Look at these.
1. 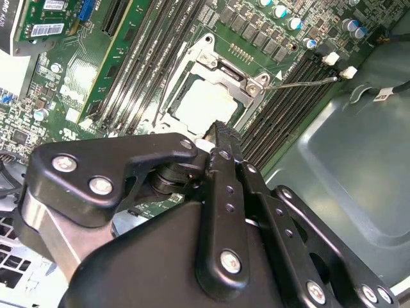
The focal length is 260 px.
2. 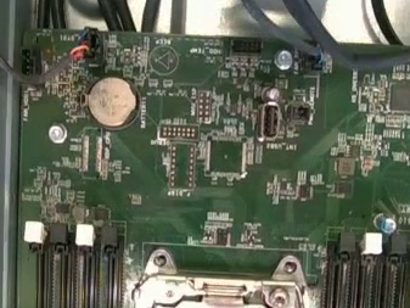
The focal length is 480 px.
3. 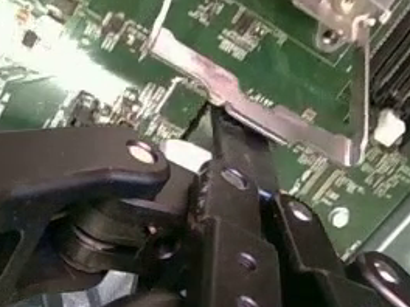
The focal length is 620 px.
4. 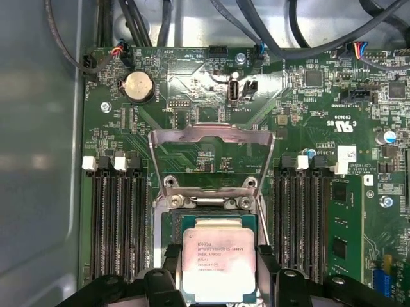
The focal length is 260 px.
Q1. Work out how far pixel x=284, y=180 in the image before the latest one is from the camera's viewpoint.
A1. 22.3 centimetres

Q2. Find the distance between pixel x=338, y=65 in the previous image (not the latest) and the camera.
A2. 20.5 centimetres

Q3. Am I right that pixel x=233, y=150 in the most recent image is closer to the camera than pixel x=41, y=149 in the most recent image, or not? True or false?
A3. false

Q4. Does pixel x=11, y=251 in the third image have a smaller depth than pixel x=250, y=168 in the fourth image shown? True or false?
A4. true

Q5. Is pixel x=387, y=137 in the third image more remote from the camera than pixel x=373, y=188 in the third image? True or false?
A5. false

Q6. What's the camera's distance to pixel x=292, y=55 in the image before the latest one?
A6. 20.2 centimetres

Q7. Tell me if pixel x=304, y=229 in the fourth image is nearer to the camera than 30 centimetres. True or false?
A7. true

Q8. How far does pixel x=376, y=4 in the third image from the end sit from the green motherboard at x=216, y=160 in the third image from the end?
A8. 9.6 centimetres

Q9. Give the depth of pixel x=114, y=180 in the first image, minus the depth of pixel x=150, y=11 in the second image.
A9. -14.4 centimetres

